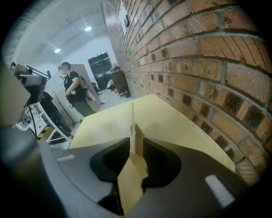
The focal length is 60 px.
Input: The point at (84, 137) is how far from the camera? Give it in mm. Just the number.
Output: 268
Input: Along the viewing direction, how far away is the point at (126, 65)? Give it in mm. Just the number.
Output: 1212
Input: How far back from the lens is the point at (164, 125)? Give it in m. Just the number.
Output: 0.240
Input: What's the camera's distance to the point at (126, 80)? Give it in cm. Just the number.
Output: 225.2
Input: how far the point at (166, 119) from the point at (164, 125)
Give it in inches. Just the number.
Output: 1.4
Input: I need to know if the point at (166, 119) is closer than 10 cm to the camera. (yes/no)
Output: No.
